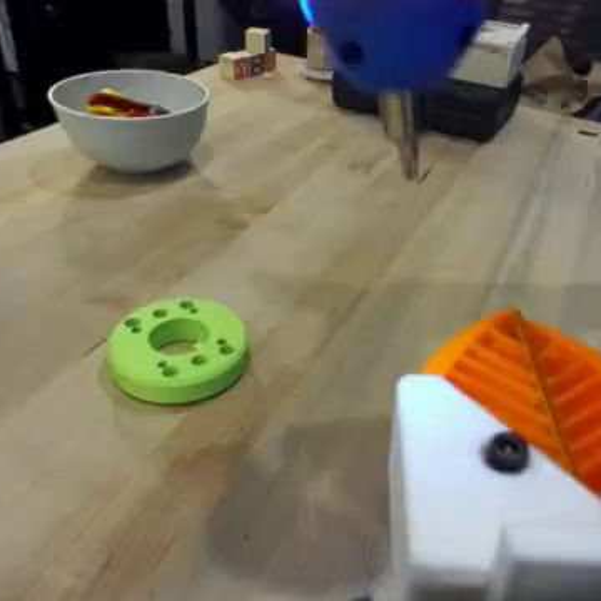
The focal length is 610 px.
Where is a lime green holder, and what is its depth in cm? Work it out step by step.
Location: (179, 341)
Endpoints: (109, 351), (247, 351)
Apparent size = 247 - 109 = 138 px
Real size ~ 8.5 cm
Depth = focal length * real size / apparent size = 610 * 8.5 / 138 = 37.6 cm
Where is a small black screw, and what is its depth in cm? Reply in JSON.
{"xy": [513, 464], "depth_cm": 10.8}
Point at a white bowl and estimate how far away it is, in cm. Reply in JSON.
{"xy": [134, 144], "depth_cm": 57.2}
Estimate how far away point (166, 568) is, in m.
0.291
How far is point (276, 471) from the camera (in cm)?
34.2
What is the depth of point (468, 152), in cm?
76.1
